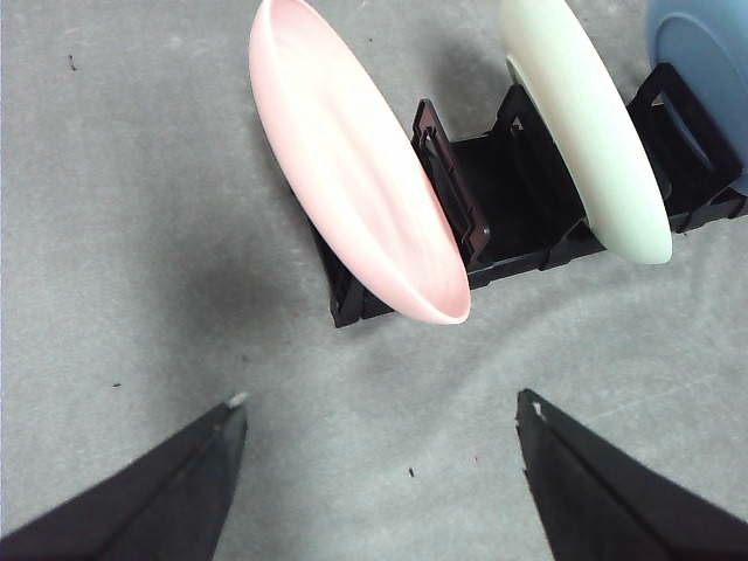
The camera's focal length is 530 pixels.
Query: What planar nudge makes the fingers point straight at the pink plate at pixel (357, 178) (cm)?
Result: 1.7 centimetres left and 1.8 centimetres up, roughly.
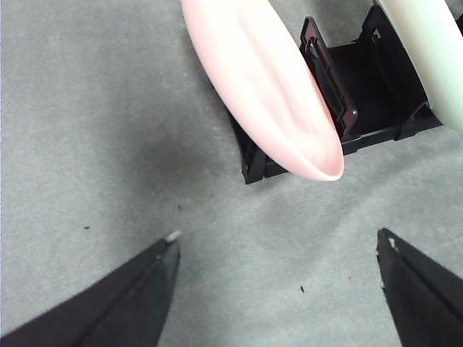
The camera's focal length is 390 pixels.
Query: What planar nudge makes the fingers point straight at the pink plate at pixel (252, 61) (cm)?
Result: 2.3 centimetres left and 2.8 centimetres up, roughly.
